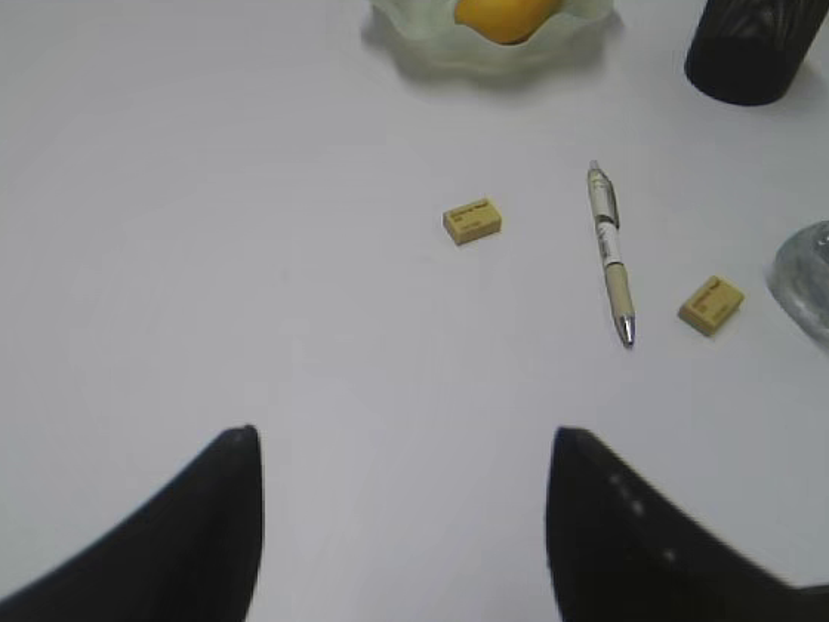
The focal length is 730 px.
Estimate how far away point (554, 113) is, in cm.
53.8
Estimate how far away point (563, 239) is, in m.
0.46
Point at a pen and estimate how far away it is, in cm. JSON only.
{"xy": [598, 184], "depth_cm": 47.9}
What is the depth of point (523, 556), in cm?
33.7
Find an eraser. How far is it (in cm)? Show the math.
Position in the image: (717, 299)
Edge pixels: (697, 291), (726, 321)
Size in pixels = √((726 − 697)² + (321 − 291)²) = 42 px
Real size ≈ 2.2 cm
Depth = focal length × real size ÷ size in pixels = 730 × 2.2 ÷ 42 = 38.2 cm
